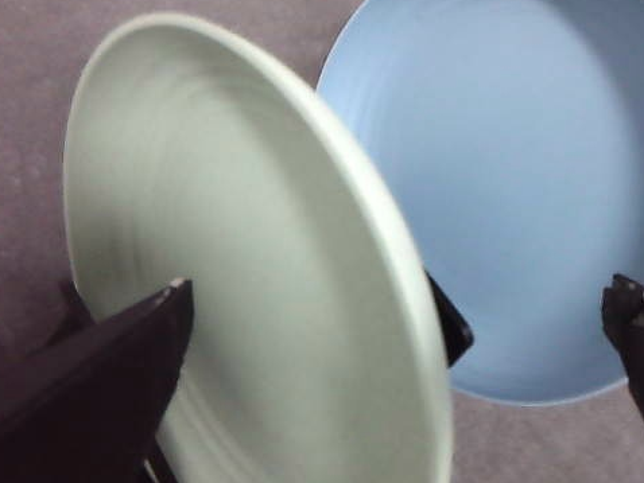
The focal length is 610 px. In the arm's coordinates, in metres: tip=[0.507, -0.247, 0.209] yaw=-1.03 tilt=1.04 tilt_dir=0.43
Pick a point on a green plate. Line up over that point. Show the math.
Green plate: pixel (232, 256)
Where the gripper would land: (379, 354)
Error right in the picture ≈ -0.046 m
Error up in the picture ≈ 0.048 m
Picture right, in the arm's axes = (cos(yaw), sin(yaw)) = (cos(-1.03), sin(-1.03)) = (0.515, -0.857)
Picture up, in the arm's axes = (-sin(yaw), cos(yaw)) = (0.857, 0.515)
Move = error right × picture right + error up × picture up = -0.046 × (0.515, -0.857) + 0.048 × (0.857, 0.515) = (0.017, 0.064) m
New position = tip + move = (0.507, -0.247) + (0.017, 0.064) = (0.524, -0.183) m
Distance to move = √(0.017² + 0.064²) = 0.066 m
Lined up before moving (within 0.02 m)? 0.066 ≥ 0.02, so no
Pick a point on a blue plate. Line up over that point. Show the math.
Blue plate: pixel (554, 160)
Where the gripper would land: (379, 354)
Error right in the picture ≈ 0.082 m
Error up in the picture ≈ 0.109 m
Picture right, in the arm's axes = (cos(yaw), sin(yaw)) = (cos(-1.03), sin(-1.03)) = (0.515, -0.857)
Picture up, in the arm's axes = (-sin(yaw), cos(yaw)) = (0.857, 0.515)
Move = error right × picture right + error up × picture up = 0.082 × (0.515, -0.857) + 0.109 × (0.857, 0.515) = (0.136, -0.014) m
New position = tip + move = (0.507, -0.247) + (0.136, -0.014) = (0.643, -0.261) m
Distance to move = √(0.136² + (-0.014)²) = 0.137 m
Lined up before moving (within 0.02 m)? 0.137 ≥ 0.02, so no
